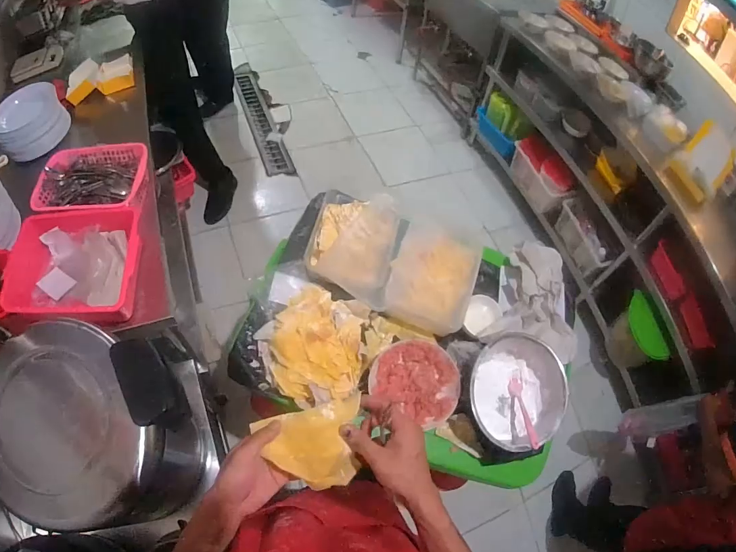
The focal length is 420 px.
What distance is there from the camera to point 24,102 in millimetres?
827

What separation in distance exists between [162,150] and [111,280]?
0.93 metres

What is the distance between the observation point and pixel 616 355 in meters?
1.57

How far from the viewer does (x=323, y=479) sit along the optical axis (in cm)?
43.4

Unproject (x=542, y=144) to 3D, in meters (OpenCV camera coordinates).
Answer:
(0.903, -0.627, 1.886)

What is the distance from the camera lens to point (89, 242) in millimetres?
753

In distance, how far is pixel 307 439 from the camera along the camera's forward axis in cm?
43.9

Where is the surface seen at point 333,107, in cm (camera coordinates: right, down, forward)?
(-18.7, -107.1, 249.7)

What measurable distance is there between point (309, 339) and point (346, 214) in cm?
29.1

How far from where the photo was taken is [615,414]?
1.75 m

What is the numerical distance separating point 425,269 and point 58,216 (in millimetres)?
817

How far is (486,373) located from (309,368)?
366 millimetres

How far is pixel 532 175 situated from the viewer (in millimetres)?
1908

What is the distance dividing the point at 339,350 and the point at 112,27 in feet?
5.75

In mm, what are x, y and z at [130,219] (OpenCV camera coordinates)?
(-464, -110, 719)

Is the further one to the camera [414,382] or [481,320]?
[481,320]

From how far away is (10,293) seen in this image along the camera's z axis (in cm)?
59.4

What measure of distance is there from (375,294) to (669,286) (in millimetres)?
1305

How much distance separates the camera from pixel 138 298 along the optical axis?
2.441 ft
